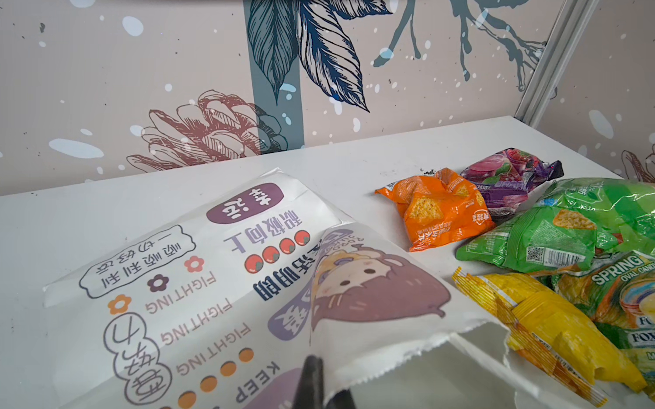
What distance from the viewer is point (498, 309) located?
0.924 feet

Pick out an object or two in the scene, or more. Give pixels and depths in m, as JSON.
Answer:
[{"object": "paper bag", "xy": [220, 309], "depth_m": 0.214}]

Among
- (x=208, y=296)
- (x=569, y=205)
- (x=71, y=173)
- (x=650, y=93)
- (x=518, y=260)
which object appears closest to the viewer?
(x=208, y=296)

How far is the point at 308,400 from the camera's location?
0.075m

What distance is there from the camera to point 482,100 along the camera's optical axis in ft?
2.264

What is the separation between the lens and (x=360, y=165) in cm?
53.4

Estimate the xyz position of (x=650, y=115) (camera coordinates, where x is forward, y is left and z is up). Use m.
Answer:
(0.541, -0.578, 0.150)

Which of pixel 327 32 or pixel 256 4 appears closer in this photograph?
pixel 256 4

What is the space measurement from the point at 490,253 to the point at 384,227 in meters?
0.133

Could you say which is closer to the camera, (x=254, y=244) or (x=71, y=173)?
(x=254, y=244)

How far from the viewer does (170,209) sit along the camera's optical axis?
42.4 centimetres

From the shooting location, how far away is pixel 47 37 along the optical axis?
36.3 cm

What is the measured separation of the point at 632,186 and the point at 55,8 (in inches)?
28.86

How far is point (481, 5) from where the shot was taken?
0.556 meters

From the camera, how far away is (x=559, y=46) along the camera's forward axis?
0.644 m

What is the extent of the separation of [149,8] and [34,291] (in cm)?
35.5

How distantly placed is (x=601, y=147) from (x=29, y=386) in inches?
37.10

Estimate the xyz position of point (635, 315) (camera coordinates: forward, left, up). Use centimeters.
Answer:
(28.3, -28.7, -9.7)
